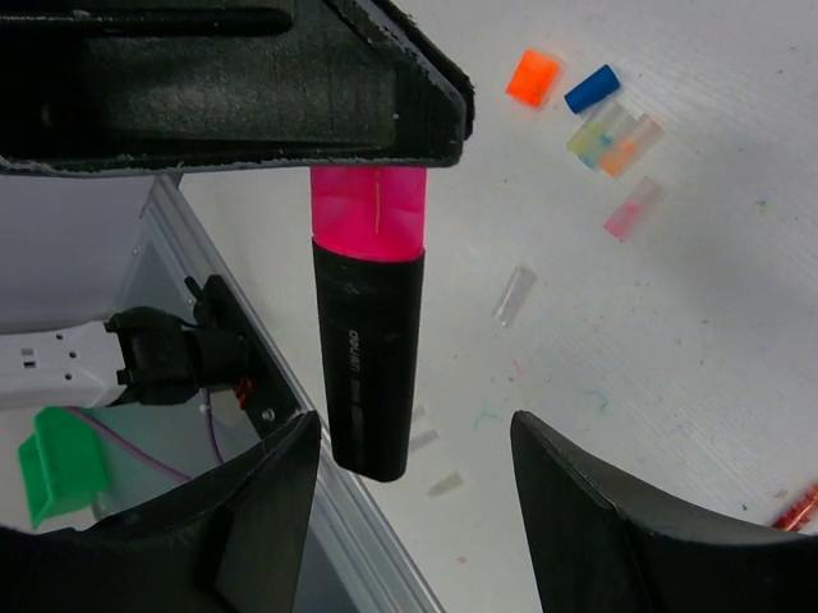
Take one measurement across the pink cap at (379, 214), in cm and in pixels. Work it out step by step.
Physical size ≈ 2.4 cm
Edge pixels: (312, 214), (424, 214)
Apparent size = 424 − 312 = 112 px
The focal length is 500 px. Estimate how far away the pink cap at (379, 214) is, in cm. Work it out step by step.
Depth = focal length × physical size / apparent size = 500 × 2.4 / 112 = 10.7 cm
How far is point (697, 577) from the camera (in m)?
0.049
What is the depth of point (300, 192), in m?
0.504
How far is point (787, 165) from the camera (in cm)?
26.3
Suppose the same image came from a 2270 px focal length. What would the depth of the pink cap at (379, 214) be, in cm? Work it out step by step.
Depth = focal length × physical size / apparent size = 2270 × 2.4 / 112 = 48.6 cm
